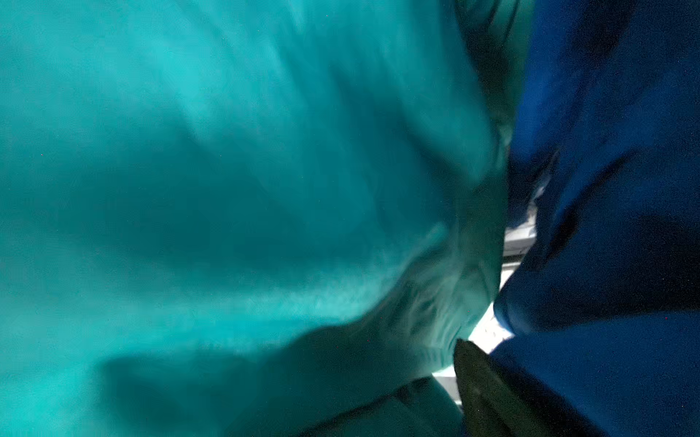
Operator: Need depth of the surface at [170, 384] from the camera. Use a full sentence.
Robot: From the viewpoint of this photo, the surface at [170, 384] is 2.8 in away.
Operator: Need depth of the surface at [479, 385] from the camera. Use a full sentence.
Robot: From the viewpoint of this photo, the surface at [479, 385] is 3.1 in away.
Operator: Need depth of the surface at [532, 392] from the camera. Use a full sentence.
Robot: From the viewpoint of this photo, the surface at [532, 392] is 2.5 in away.
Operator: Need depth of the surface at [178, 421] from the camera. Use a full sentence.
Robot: From the viewpoint of this photo, the surface at [178, 421] is 2.7 in away.
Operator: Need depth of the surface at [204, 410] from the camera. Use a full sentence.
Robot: From the viewpoint of this photo, the surface at [204, 410] is 2.9 in away.
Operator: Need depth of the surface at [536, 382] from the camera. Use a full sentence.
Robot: From the viewpoint of this photo, the surface at [536, 382] is 2.5 in away.
